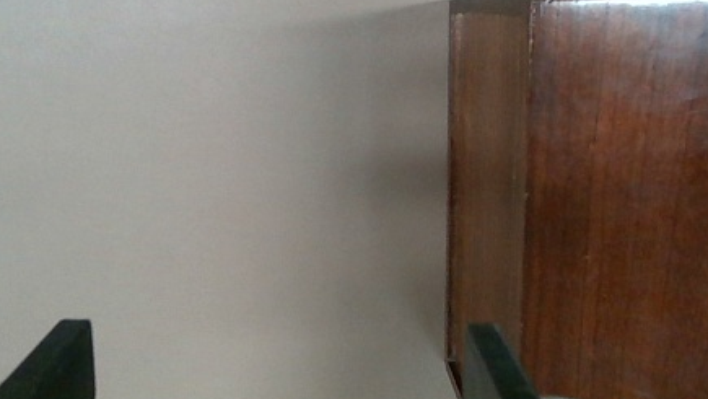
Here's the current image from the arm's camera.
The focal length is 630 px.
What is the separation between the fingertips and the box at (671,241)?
Around 0.295 metres

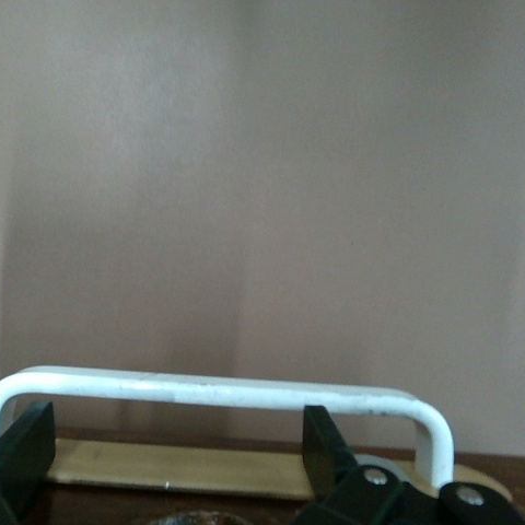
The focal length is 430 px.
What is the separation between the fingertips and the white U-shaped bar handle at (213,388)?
Around 0.030 metres

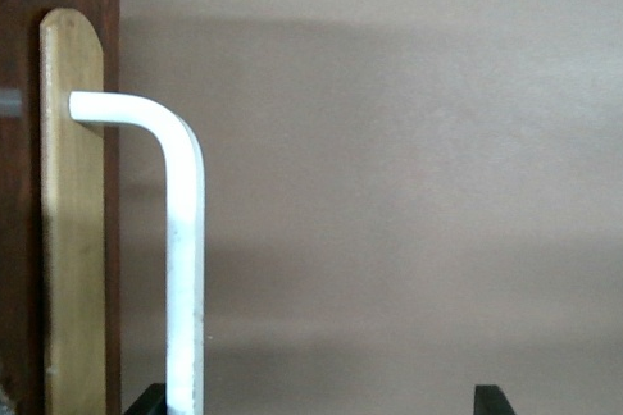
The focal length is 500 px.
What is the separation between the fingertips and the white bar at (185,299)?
Around 0.066 metres

